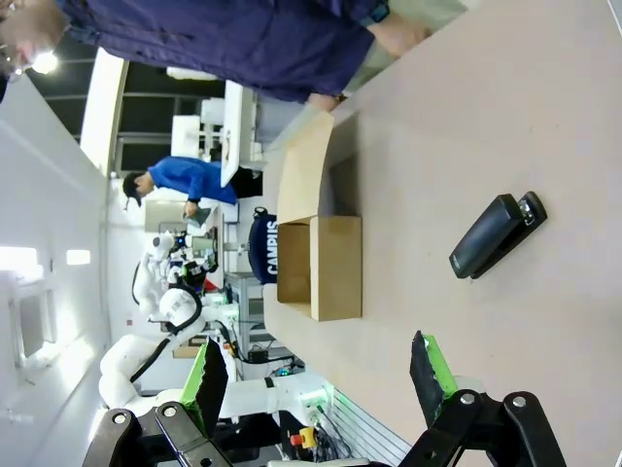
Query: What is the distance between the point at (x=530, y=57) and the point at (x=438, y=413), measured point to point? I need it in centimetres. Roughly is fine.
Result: around 36 centimetres
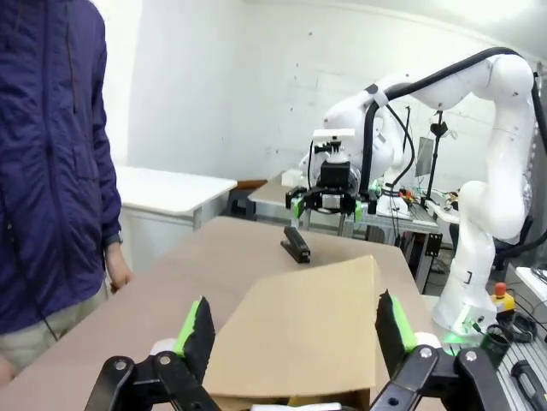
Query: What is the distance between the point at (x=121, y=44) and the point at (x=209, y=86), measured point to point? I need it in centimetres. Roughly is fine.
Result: around 124 centimetres
